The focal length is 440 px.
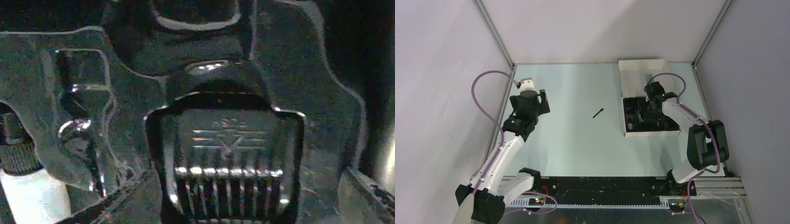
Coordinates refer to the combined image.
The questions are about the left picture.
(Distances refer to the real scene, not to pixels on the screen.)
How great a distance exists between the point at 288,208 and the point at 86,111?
0.260 ft

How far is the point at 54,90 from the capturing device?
0.481 feet

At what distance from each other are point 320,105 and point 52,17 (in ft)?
0.289

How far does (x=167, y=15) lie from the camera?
16.3 cm

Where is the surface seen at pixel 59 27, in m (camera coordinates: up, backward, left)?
(0.025, -0.138, 0.041)

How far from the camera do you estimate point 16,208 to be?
17.3 centimetres

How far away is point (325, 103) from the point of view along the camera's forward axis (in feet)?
0.445

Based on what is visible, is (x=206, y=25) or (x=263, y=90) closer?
(x=263, y=90)

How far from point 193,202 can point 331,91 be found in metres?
0.068

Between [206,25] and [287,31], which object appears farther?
[206,25]

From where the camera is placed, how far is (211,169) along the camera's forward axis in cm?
16.1

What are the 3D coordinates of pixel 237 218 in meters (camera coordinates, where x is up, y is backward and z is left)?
(-0.041, -0.168, -0.016)

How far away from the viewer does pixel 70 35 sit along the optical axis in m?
0.137

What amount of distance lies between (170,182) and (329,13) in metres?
0.082

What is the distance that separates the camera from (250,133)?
0.153 metres

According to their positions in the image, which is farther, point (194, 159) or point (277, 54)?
point (194, 159)

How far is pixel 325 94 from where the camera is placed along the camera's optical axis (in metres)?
0.134
